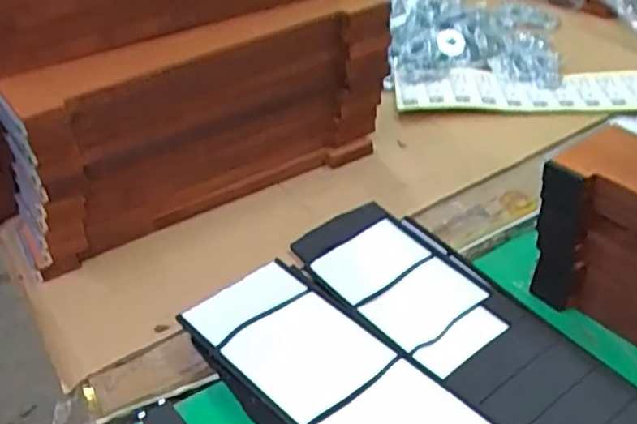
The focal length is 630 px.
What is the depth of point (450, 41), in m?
0.801
